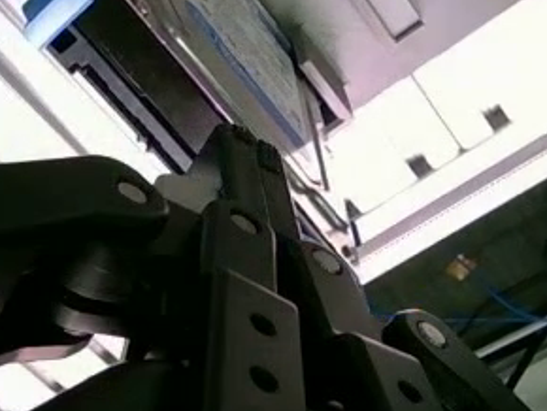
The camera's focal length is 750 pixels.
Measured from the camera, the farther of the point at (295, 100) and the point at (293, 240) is the point at (295, 100).
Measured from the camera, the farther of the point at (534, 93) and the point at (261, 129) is the point at (534, 93).
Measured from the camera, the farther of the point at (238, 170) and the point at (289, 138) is the point at (289, 138).
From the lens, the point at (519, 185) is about 37.3 cm away.
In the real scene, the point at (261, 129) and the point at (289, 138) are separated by 2.4 cm, point to point.
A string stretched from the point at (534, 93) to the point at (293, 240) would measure 25.5 cm.
